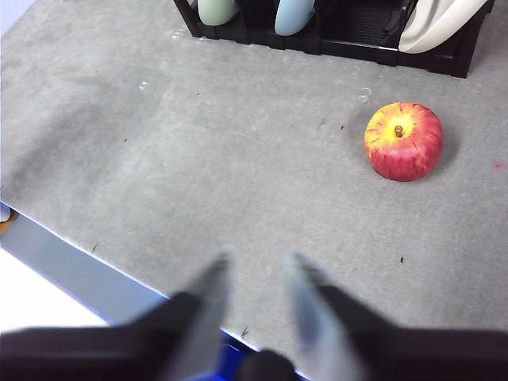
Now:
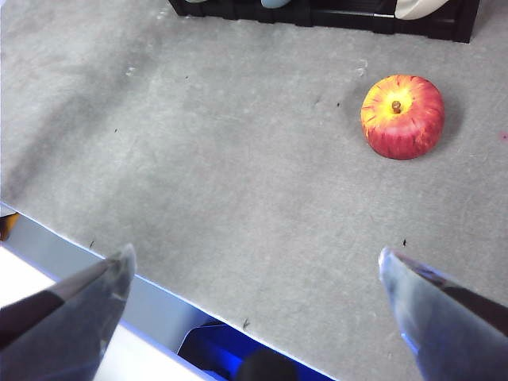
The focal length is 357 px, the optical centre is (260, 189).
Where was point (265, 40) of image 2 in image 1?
[275, 64]
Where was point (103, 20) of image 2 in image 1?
[119, 36]
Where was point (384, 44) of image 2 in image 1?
[387, 74]
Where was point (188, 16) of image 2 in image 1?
[202, 38]
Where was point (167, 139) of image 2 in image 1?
[176, 150]
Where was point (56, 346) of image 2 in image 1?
on the gripper
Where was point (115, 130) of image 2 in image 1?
[125, 140]
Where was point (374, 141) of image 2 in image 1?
[376, 162]
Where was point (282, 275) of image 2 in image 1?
[283, 286]
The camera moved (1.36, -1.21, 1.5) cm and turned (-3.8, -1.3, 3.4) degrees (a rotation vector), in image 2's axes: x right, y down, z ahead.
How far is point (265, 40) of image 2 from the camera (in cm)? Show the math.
In image 1: (275, 64)
Lens distortion: small
With the camera's turn undone = (275, 64) rotated by (3.8, 1.3, -3.4) degrees = (275, 36)
Disparity in x = 275 - 265 = 10 px
Pixels from centre = 275 - 260 = 15 px
Depth = (focal length * move right - pixels from centre * move ahead) / disparity = (357 * 1.36 - 15 * 1.5) / 10 = (485.52 - 22.5) / 10 = 463.02 / 10 = 46.3 cm
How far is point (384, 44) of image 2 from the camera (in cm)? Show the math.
In image 1: (387, 74)
Lens distortion: small
With the camera's turn undone = (387, 74) rotated by (3.8, 1.3, -3.4) degrees = (391, 38)
Disparity in x = 391 - 384 = 7 px, too small to triangulate
Estimated depth ≈ 40.4 cm
